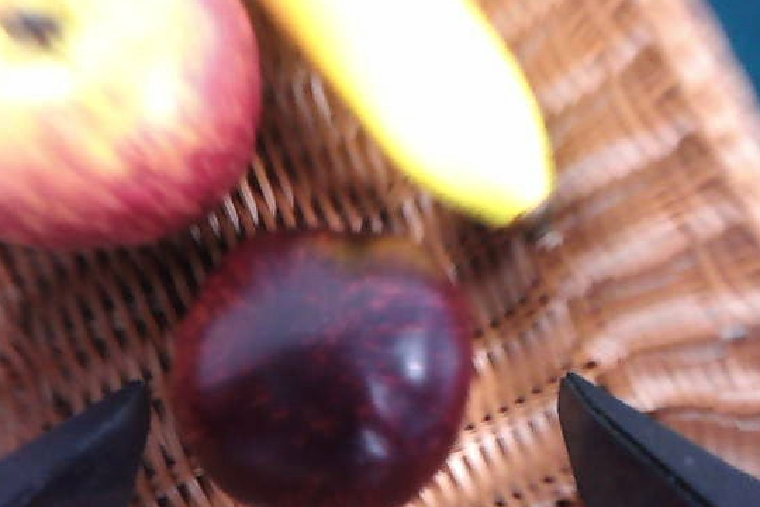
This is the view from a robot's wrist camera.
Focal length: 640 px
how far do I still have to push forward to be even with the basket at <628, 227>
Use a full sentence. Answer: The axial distance from the jaws to the basket at <628, 227> is 3.5 cm.
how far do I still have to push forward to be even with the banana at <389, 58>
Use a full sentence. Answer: The axial distance from the jaws to the banana at <389, 58> is 3.4 cm.
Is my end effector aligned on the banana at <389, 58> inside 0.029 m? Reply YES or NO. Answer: NO
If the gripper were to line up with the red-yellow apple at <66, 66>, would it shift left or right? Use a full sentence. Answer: The lateral correction needed for the red-yellow apple at <66, 66> is to the left.
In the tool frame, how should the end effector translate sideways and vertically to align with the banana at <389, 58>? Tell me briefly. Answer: Move 0.6 cm to the right and 6.0 cm up.
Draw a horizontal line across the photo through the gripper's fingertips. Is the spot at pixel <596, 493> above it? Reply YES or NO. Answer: NO.
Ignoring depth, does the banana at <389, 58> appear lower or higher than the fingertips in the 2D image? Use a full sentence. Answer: In the 2D image, the banana at <389, 58> appears higher than the fingertips.
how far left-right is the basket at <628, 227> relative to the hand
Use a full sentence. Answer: Taken left-right from the claw, the basket at <628, 227> is located 6.2 cm to the right.
